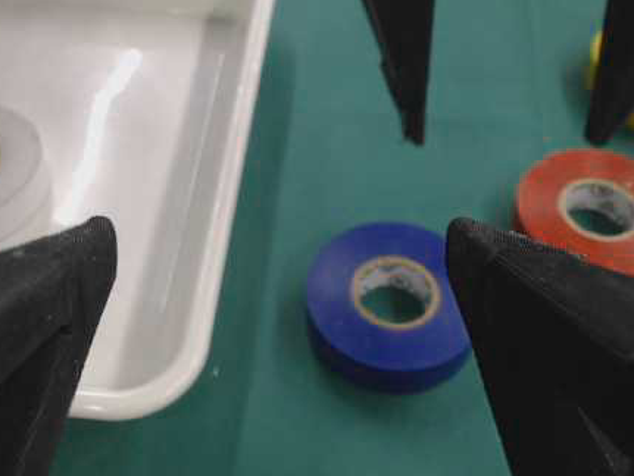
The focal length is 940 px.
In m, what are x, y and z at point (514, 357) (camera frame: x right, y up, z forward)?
(0.029, -0.018, 0.140)

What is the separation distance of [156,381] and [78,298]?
203 mm

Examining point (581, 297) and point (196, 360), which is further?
point (196, 360)

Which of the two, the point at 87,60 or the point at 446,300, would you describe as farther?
the point at 87,60

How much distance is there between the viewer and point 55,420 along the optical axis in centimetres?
13.6

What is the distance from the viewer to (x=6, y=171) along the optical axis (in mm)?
420

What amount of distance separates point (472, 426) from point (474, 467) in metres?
0.02

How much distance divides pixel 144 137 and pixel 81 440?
0.541 ft

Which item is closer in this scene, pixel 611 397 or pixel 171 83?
pixel 611 397

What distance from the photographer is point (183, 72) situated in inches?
19.62

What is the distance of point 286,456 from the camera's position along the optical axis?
0.37 meters

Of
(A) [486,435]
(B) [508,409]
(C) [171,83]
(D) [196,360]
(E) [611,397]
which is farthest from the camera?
(C) [171,83]

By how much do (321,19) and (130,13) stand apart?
0.358ft

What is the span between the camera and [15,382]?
135 mm

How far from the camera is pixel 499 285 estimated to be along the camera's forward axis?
14.0 centimetres

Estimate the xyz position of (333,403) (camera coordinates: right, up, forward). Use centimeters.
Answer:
(0.6, -6.7, 38.2)

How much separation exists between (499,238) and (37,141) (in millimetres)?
330

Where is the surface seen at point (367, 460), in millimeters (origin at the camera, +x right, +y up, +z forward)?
(19, -86, 368)

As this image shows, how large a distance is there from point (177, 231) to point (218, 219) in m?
0.05

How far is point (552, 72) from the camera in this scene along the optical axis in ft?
1.67

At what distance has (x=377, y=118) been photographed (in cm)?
48.2

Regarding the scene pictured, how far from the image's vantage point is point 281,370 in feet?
1.28

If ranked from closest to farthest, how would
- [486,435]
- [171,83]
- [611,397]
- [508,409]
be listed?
[611,397] → [508,409] → [486,435] → [171,83]
